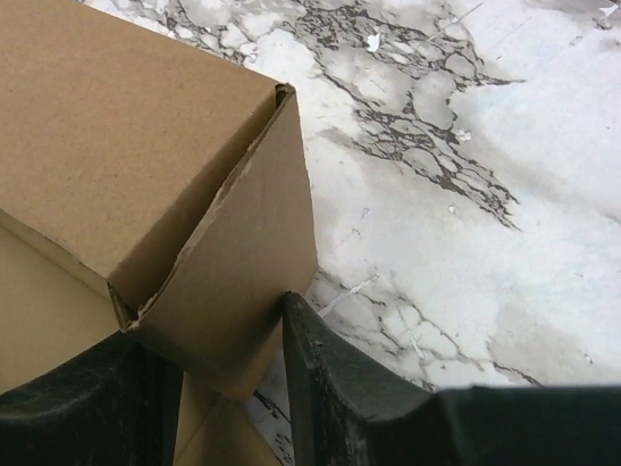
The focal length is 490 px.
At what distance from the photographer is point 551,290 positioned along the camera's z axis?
0.535 feet

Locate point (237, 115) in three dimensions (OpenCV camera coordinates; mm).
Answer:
(-13, -21, 88)

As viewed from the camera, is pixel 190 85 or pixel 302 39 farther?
pixel 302 39

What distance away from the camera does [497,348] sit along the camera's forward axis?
0.16m

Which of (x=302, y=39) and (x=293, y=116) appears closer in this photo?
(x=293, y=116)

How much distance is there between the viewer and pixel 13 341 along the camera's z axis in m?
0.17

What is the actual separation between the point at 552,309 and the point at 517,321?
1.1 centimetres

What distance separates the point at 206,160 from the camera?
83 mm

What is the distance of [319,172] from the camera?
18.7 centimetres

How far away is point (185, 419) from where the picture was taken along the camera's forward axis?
0.15 m

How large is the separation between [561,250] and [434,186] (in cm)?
4.4

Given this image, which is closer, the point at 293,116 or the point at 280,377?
the point at 293,116

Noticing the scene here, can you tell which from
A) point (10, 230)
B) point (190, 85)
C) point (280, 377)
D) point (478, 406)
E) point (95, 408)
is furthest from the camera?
point (10, 230)

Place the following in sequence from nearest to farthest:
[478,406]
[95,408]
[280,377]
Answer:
[478,406]
[95,408]
[280,377]

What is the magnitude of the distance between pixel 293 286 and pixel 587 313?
90 millimetres

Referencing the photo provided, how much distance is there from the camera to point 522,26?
7.89 inches

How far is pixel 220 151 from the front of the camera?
0.08m

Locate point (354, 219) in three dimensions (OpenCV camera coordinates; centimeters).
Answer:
(1.5, -0.5, 17.8)

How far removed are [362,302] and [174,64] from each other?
102mm

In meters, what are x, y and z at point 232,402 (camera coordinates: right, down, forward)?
(-0.026, 0.055, 0.157)

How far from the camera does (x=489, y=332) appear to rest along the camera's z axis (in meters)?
0.16

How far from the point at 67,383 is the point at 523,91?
0.18 meters
